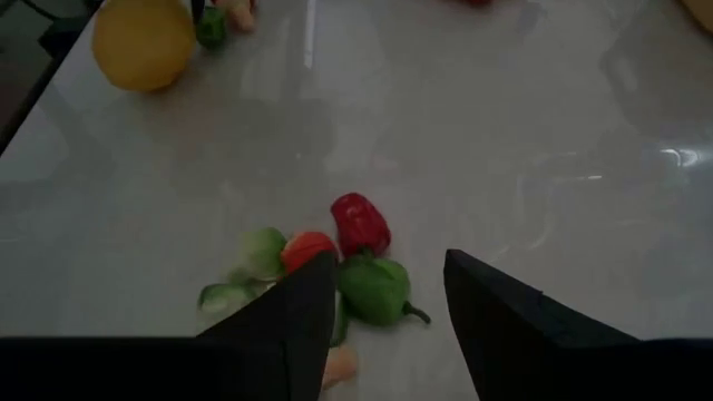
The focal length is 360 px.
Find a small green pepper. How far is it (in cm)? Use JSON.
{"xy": [372, 282], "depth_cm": 15.7}
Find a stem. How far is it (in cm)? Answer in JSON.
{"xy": [409, 310], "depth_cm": 16.2}
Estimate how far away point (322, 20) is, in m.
0.303
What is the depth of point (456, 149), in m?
0.223
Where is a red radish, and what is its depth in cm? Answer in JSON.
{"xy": [308, 243], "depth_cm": 16.6}
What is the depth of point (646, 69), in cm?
25.5
